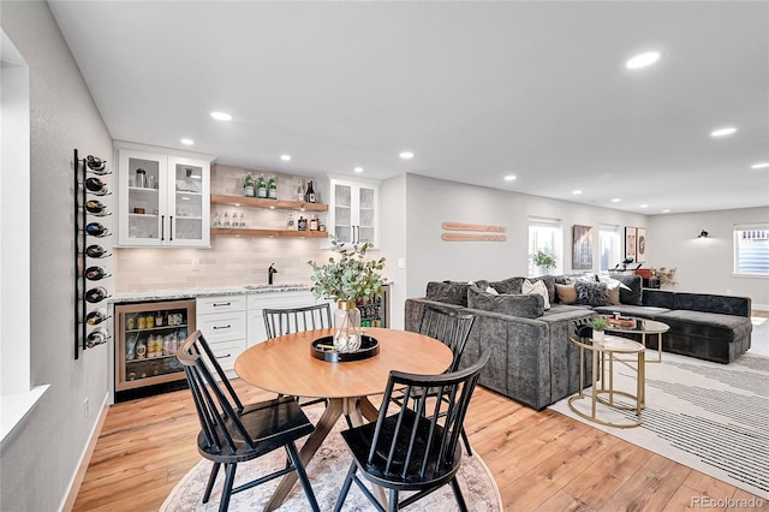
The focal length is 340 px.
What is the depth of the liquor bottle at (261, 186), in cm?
420.3
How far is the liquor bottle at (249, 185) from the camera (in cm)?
417.2
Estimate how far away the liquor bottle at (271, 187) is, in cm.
426.6
